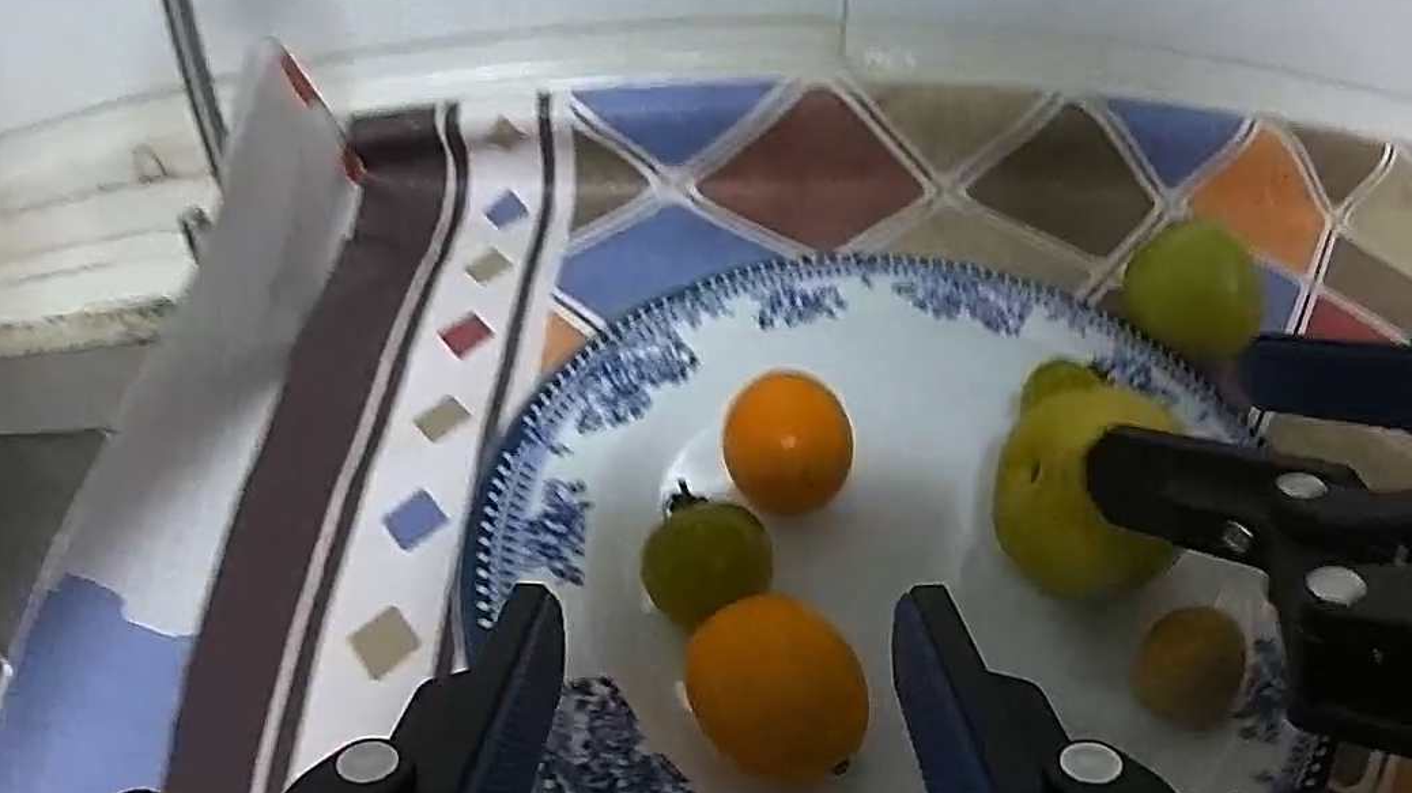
Input: With zero at the image's left edge, would a horizontal ruler reading at the orange tomato at pixel (786, 429) exceed one at the green tomato at pixel (1195, 294)?
Output: No
Input: Drawing a vertical line through the orange tomato at pixel (786, 429), how many of the large yellow-green fruit at pixel (1050, 527) and the orange tomato at pixel (786, 429) lie strictly to its left in the picture: one or none?
Output: None
Input: Starting a slow downward pan at the top of the picture, which would a viewer see before the other: the orange tomato at pixel (786, 429) or the green tomato at pixel (1195, 294)?
Output: The green tomato
Input: After turning the picture upside down, would the large yellow-green fruit at pixel (1050, 527) end up nearer the bottom edge than the green tomato at pixel (1195, 294)?
Output: No
